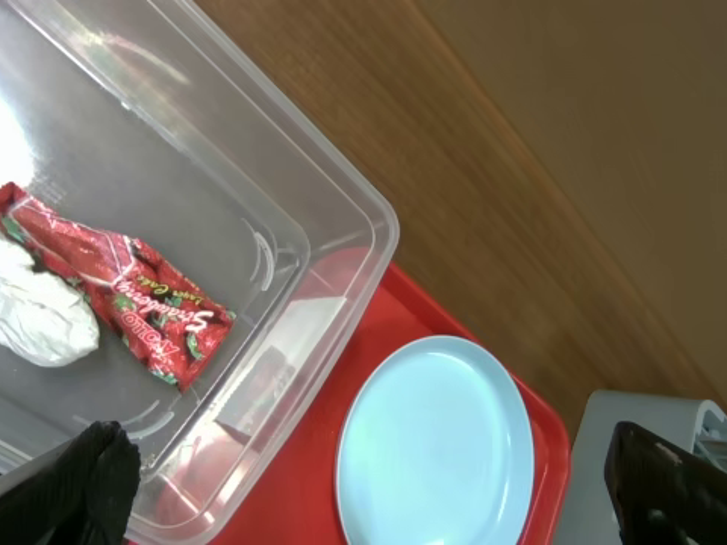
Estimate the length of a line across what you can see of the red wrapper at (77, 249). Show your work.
True span ≈ 13.5 cm
Edges: (1, 187), (210, 358)
Span in pixels = √((210 - 1)² + (358 - 187)²) = 270 px
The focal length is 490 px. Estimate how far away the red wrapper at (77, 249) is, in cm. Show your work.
Depth = focal length · true span / span in pixels = 490 · 13.5 / 270 = 24.5 cm
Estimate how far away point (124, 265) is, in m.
0.265
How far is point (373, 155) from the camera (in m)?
0.397
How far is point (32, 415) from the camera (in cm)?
24.4
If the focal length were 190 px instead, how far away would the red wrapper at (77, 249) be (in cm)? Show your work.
Depth = focal length · true span / span in pixels = 190 · 13.5 / 270 = 9.5 cm
